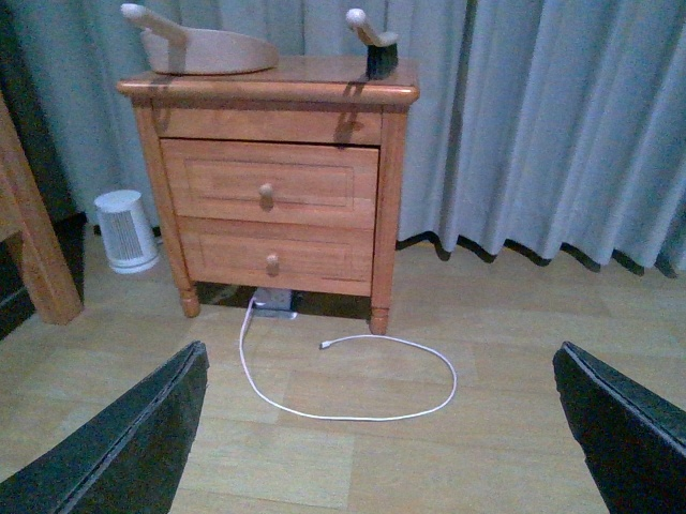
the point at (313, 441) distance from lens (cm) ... 69.1
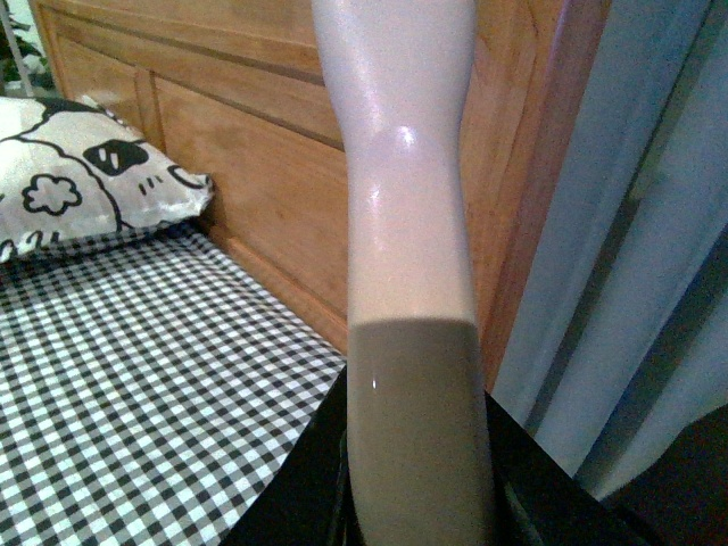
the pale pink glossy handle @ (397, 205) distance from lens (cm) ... 8.6
